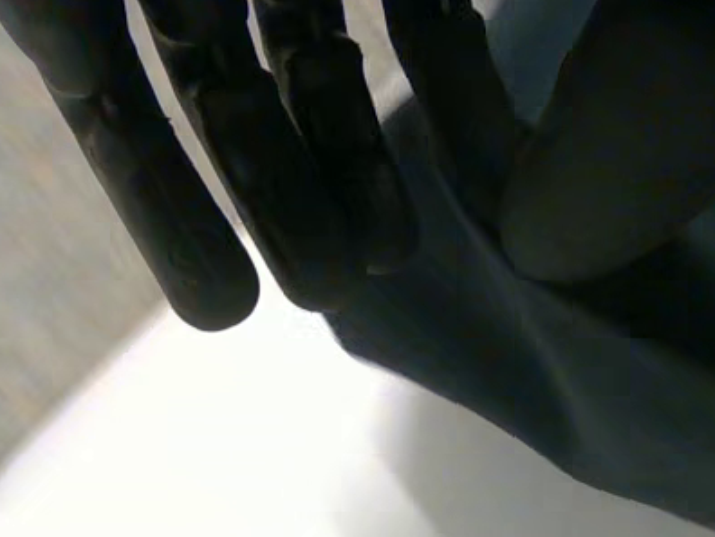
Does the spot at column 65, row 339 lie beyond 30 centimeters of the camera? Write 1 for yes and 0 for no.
1
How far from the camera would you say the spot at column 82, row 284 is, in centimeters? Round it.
64 centimeters
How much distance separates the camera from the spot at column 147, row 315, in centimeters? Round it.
67 centimeters
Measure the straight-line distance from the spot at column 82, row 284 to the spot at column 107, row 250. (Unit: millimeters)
38 millimeters
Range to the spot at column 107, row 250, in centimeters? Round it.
64 centimeters
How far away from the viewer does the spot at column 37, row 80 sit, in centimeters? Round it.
60 centimeters
